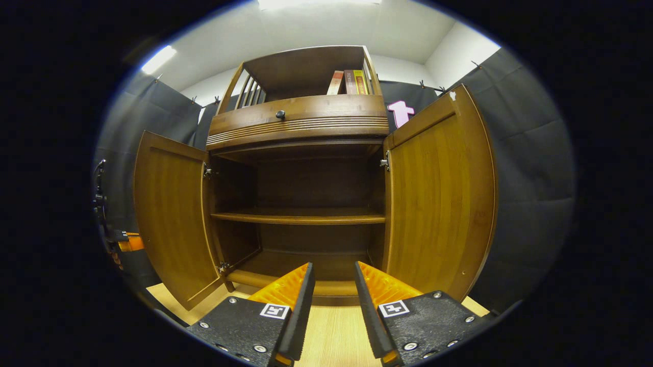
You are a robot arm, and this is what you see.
The surface at 221,93 or the surface at 449,210, which one's closer? Format: JSON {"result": "surface at 449,210"}
Camera distance of the surface at 287,265 (m)? Format: JSON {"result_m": 0.606}
am i right that the surface at 198,194 is further from camera than the surface at 445,187
Format: JSON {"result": true}
Can you tell if the surface at 352,183 is more than 0.56 m away from the camera? Format: JSON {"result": true}
Work out how far the surface at 370,97 is from the camera's viewpoint. Answer in m. Format: JSON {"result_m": 0.397}
